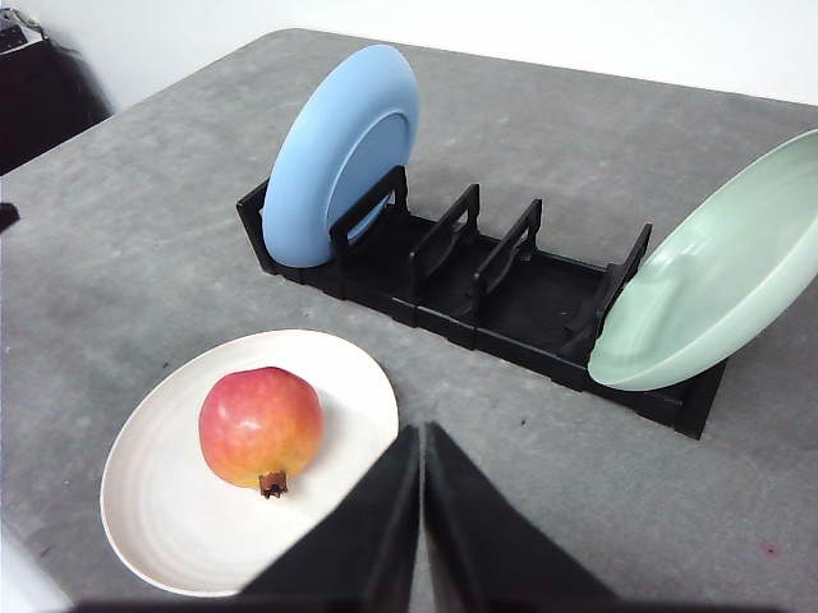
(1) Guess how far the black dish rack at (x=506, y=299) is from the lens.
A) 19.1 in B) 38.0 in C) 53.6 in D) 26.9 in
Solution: A
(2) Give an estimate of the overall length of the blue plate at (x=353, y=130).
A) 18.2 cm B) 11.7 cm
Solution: A
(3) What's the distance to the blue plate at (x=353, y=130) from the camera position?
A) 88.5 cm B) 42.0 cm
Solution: B
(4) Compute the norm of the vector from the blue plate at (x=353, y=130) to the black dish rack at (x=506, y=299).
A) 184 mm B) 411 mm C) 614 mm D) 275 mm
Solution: A
